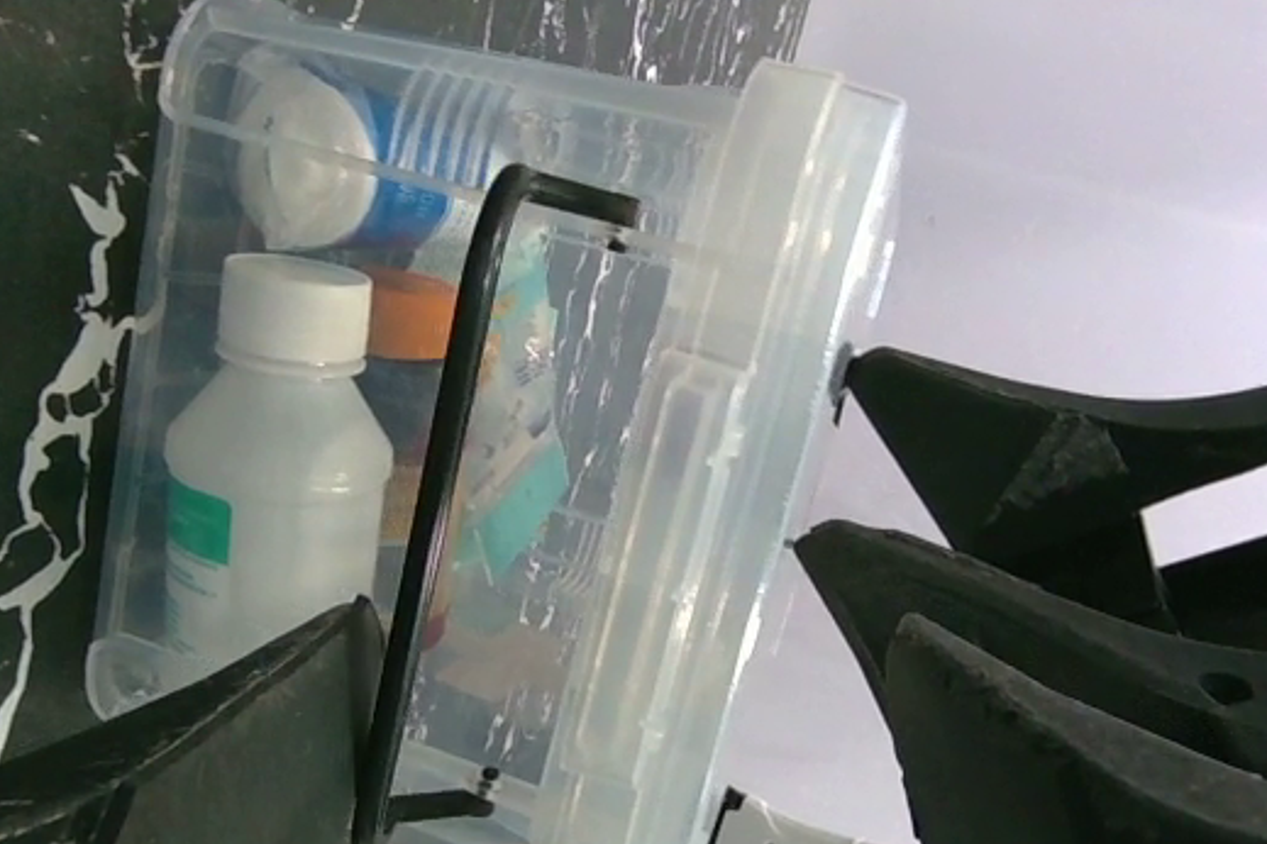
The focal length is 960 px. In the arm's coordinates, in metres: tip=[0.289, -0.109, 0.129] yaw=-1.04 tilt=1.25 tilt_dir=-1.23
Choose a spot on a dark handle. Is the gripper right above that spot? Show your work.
Dark handle: pixel (377, 813)
Where the gripper would land: (627, 623)
Error right in the picture: about -0.039 m
Error up in the picture: about -0.001 m
Picture right, in the arm's axes = (cos(yaw), sin(yaw)) = (cos(-1.04), sin(-1.04)) = (0.506, -0.862)
Picture up, in the arm's axes = (-sin(yaw), cos(yaw)) = (0.862, 0.506)
Move = error right * picture right + error up * picture up = -0.039 * (0.506, -0.862) + (-0.001) * (0.862, 0.506) = (-0.021, 0.033) m
New position = tip + move = (0.289, -0.109) + (-0.021, 0.033) = (0.268, -0.076) m
Distance to move = sqrt((-0.021)^2 + 0.033^2) = 0.039 m
Lined up (within 0.02 m)? 0.039 >= 0.02, so no
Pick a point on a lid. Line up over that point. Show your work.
Lid: pixel (291, 311)
Where the gripper would land: (627, 623)
Error right in the picture: about 0.041 m (measured in the arm's xy plane; from this camera angle, the point appears left of the landing spot)
Error up in the picture: about -0.002 m
Picture right, in the arm's axes = (cos(yaw), sin(yaw)) = (cos(-1.04), sin(-1.04)) = (0.506, -0.862)
Picture up, in the arm's axes = (-sin(yaw), cos(yaw)) = (0.862, 0.506)
Move = error right * picture right + error up * picture up = 0.041 * (0.506, -0.862) + (-0.002) * (0.862, 0.506) = (0.019, -0.036) m
New position = tip + move = (0.289, -0.109) + (0.019, -0.036) = (0.308, -0.145) m
Distance to move = sqrt(0.019^2 + (-0.036)^2) = 0.041 m
Lined up already (within 0.02 m)? 0.041 >= 0.02, so no
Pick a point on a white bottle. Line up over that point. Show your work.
White bottle: pixel (279, 452)
Where the gripper would land: (627, 623)
Error right in the picture: about 0.019 m (measured in the arm's xy plane; from this camera angle, the point appears left of the landing spot)
Error up in the picture: about -0.019 m (measured in the arm's xy plane; from this camera angle, the point appears above the landing spot)
Picture right, in the arm's axes = (cos(yaw), sin(yaw)) = (cos(-1.04), sin(-1.04)) = (0.506, -0.862)
Picture up, in the arm's axes = (-sin(yaw), cos(yaw)) = (0.862, 0.506)
Move = error right * picture right + error up * picture up = 0.019 * (0.506, -0.862) + (-0.019) * (0.862, 0.506) = (-0.007, -0.026) m
New position = tip + move = (0.289, -0.109) + (-0.007, -0.026) = (0.282, -0.135) m
Distance to move = sqrt((-0.007)^2 + (-0.026)^2) = 0.027 m
Lined up already (within 0.02 m)? 0.027 >= 0.02, so no
